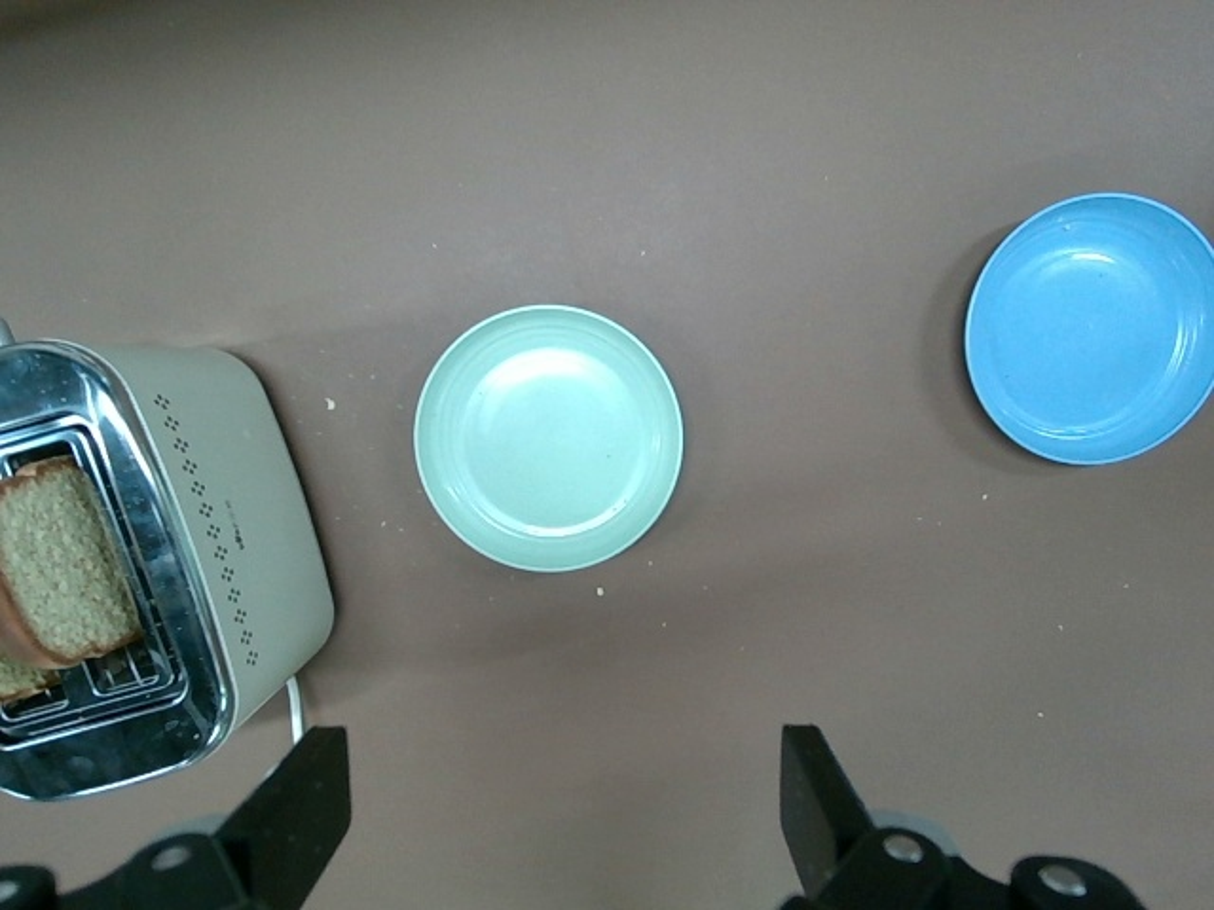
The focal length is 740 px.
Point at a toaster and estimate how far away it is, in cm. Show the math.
Pixel: (175, 435)
Edges: (166, 347), (166, 772)
Apparent size = 772 − 347 = 425 px
Real size ≈ 25.4 cm
Distance from the camera = focal length × real size / apparent size = 740 × 25.4 / 425 = 44.2 cm
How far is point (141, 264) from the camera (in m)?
0.549
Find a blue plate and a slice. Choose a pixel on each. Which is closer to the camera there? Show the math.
Blue plate: pixel (1089, 345), depth ≈ 55.3 cm
Slice: pixel (69, 611), depth ≈ 37.8 cm
Depths: 37.8 < 55.3
Closer: slice
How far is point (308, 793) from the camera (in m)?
0.130
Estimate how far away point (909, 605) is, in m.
0.590
